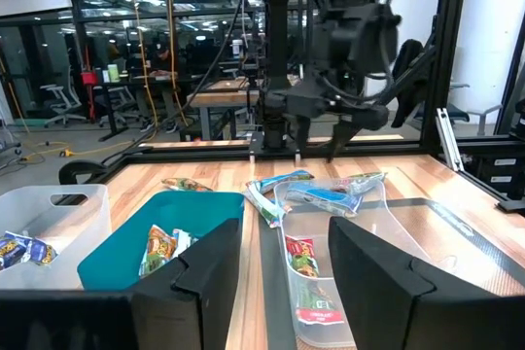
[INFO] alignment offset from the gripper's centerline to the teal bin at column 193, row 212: left: 101 mm, down: 140 mm
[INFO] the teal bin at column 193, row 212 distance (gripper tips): 347 mm
